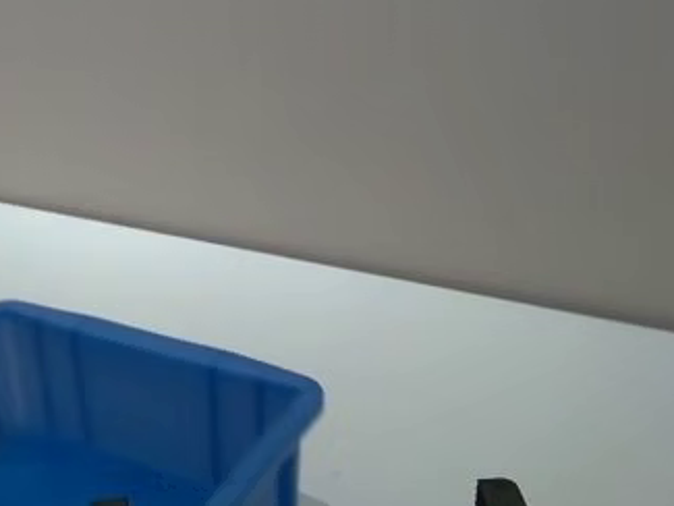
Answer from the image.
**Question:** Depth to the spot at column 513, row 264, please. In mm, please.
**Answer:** 554 mm

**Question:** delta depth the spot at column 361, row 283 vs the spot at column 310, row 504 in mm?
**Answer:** 196 mm

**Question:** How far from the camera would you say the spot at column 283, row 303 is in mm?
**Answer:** 542 mm

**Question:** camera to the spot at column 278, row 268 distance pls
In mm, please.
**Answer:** 588 mm

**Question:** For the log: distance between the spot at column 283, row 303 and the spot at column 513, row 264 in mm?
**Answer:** 155 mm

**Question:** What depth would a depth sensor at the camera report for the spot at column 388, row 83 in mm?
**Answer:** 533 mm

